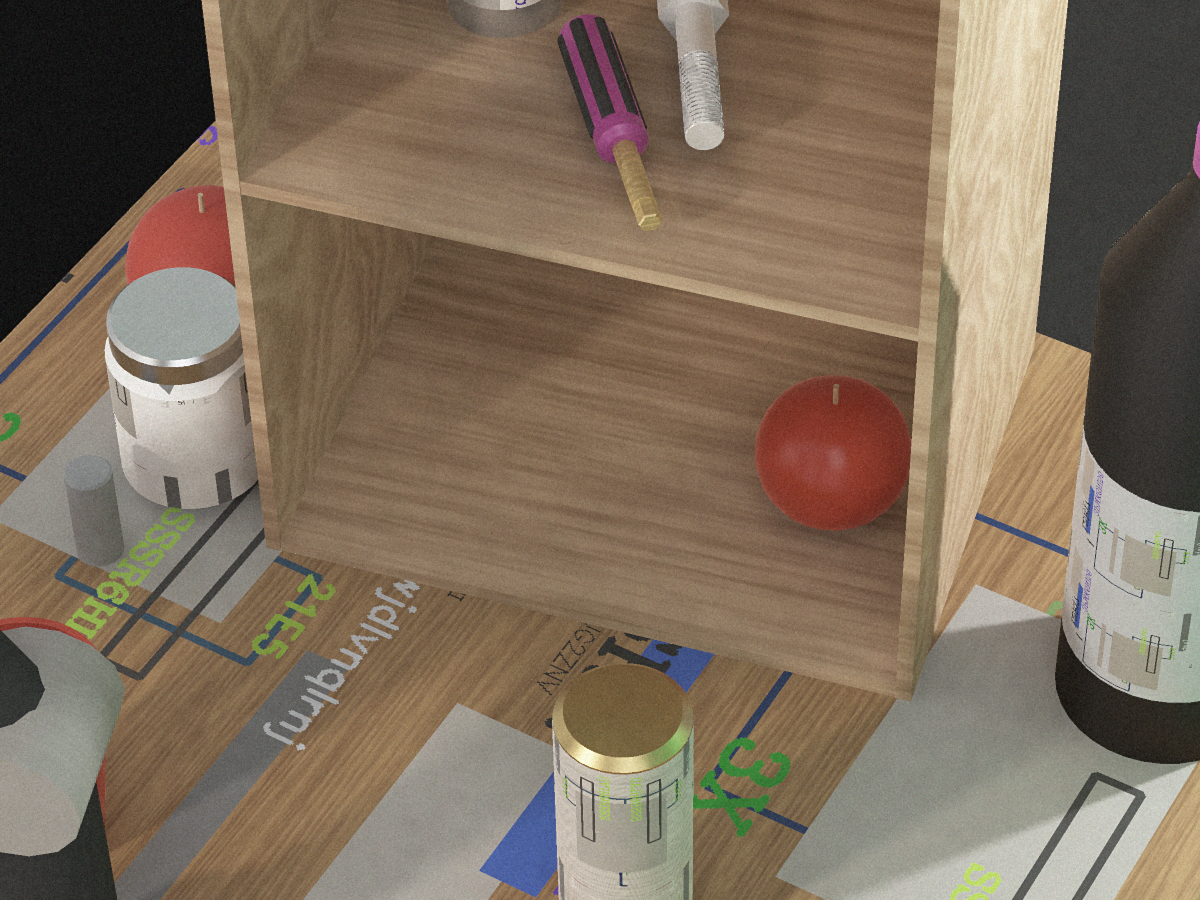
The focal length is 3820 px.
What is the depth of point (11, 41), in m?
2.83
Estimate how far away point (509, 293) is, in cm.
176.5
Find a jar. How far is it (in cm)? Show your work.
Position in the image: (180, 388)
Edge pixels: (164, 269), (192, 508)
Size in pixels = √((192 − 164)² + (508 − 269)²) = 241 px
Physical size ≈ 10.7 cm
Depth = focal length × physical size / size in pixels = 3820 × 10.7 / 241 = 169.6 cm
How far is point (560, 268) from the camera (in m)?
1.78
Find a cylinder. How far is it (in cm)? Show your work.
Position in the image: (94, 510)
Edge pixels: (70, 514), (117, 506)
Size in pixels = √((117 − 70)² + (514 − 506)²) = 48 px
Physical size ≈ 2.0 cm
Depth = focal length × physical size / size in pixels = 3820 × 2.0 / 48 = 159.2 cm
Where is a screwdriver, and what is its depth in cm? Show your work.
Position in the image: (609, 107)
Edge pixels: (588, 132), (641, 113)
Size in pixels = √((641 − 588)² + (132 − 113)²) = 56 px
Physical size ≈ 2.2 cm
Depth = focal length × physical size / size in pixels = 3820 × 2.2 / 56 = 150.1 cm
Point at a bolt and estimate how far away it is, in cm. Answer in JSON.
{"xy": [697, 66], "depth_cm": 152.1}
